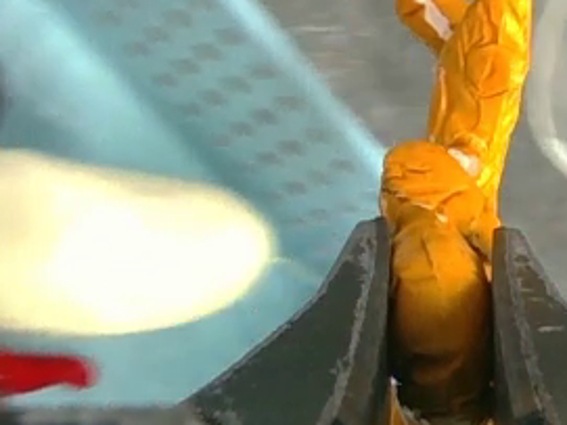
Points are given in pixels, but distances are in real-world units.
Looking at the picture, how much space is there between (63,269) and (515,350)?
0.207 metres

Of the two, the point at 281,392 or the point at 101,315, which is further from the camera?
the point at 101,315

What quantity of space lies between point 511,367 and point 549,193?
0.404 metres

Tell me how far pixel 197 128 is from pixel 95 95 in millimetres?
39

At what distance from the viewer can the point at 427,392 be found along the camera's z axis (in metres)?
0.128

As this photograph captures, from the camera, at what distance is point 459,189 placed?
145mm

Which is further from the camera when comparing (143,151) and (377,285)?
(143,151)

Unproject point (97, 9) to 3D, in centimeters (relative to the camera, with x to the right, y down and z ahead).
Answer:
(-6.4, -7.2, 33.0)

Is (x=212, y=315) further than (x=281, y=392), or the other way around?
(x=212, y=315)

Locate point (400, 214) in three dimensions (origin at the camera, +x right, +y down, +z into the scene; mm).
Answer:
(18, 0, 141)

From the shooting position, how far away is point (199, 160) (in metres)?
0.361

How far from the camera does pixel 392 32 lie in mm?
434

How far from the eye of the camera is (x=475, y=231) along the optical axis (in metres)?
0.137

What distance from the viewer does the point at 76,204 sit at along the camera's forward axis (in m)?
0.283

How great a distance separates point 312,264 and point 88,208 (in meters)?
0.109

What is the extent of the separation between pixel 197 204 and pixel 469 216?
0.178 meters

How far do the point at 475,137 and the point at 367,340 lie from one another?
0.272ft

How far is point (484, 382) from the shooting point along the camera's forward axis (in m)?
0.129

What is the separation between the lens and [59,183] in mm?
282

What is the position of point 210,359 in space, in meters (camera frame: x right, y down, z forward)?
(-0.025, 0.054, 0.354)

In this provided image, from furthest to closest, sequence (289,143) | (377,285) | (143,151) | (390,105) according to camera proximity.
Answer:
(390,105) > (143,151) > (289,143) > (377,285)

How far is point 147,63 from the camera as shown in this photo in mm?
337

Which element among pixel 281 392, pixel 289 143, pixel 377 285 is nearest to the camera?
pixel 281 392
